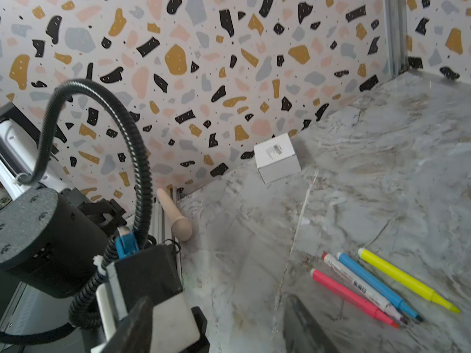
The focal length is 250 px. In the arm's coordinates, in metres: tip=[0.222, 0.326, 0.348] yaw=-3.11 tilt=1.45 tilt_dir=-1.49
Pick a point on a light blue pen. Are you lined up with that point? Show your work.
Light blue pen: at (343, 257)
Spot straight below the gripper: below the image
Gap right in the image ~ 0.079 m
Gap up in the image ~ 0.205 m
Image right, in the arm's axes = (cos(yaw), sin(yaw)) = (cos(-3.11), sin(-3.11)) = (-1.000, -0.032)
Image up, in the arm's axes = (-sin(yaw), cos(yaw)) = (0.032, -1.000)
Move = gap right * image right + gap up * image up = 0.079 * (-1.000, -0.032) + 0.205 * (0.032, -1.000) = (-0.072, -0.208) m
New position = tip + move = (0.222, 0.326) + (-0.072, -0.208) = (0.150, 0.118) m
Distance to move = sqrt((-0.072)**2 + (-0.208)**2) = 0.220 m
Lined up (within 0.02 m)? 0.220 >= 0.02, so no
